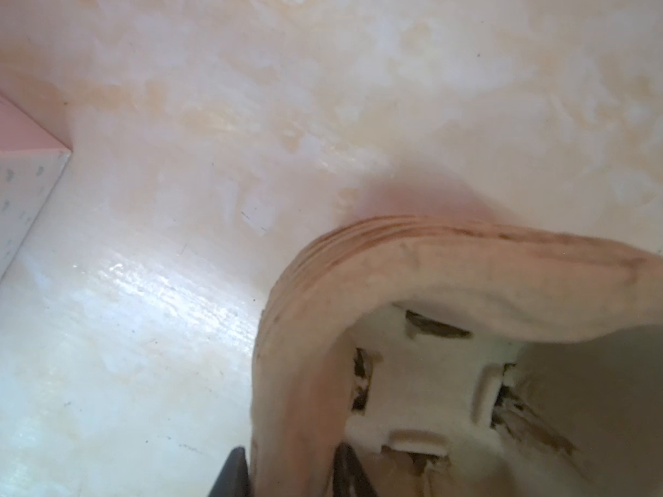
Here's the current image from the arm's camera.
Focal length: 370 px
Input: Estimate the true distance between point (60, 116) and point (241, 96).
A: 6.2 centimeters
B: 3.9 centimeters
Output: A
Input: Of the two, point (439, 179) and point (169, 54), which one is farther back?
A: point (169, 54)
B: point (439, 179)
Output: B
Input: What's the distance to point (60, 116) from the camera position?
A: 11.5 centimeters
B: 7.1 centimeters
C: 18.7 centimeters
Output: A
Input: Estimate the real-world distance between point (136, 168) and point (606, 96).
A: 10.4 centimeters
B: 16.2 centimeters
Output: B
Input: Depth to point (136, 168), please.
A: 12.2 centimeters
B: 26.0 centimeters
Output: A
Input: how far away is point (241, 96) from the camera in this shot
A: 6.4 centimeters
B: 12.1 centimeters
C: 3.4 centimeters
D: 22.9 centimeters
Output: B
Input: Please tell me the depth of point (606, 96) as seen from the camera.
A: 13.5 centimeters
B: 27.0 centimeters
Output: A
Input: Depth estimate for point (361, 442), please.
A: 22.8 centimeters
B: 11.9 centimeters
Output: B
